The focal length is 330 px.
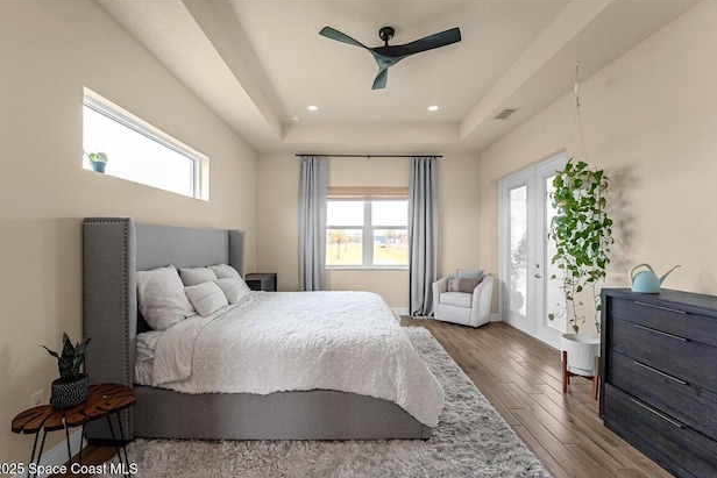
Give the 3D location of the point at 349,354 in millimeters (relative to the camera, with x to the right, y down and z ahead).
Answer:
(-55, 698, 2013)

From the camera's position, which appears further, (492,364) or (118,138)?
(492,364)

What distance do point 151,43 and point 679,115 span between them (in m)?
3.67

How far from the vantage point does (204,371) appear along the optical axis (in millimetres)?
1977

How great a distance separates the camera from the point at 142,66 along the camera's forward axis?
2493 millimetres

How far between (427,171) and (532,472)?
4.32m

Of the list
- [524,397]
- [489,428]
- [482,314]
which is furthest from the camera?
[482,314]

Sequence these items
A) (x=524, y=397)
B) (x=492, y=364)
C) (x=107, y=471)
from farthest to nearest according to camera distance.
(x=492, y=364) > (x=524, y=397) > (x=107, y=471)

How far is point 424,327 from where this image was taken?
15.4 feet

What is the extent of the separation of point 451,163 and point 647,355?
403 cm

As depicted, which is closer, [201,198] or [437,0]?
[437,0]

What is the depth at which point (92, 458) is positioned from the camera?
184 cm

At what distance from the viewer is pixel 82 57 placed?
1.96 m

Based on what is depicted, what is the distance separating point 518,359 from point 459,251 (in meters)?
2.26

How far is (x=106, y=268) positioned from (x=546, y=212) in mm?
4342

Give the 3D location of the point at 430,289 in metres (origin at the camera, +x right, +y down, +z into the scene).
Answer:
(1.14, 0.80, 5.35)

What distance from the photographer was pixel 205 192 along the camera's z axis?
146 inches

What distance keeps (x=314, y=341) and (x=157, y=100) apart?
231 centimetres

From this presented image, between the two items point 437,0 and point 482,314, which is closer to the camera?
point 437,0

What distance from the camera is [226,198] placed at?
13.8ft

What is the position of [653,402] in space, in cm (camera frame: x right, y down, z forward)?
(167, 93, 192)

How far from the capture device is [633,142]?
2.58 meters

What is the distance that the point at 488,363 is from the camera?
3.40 m
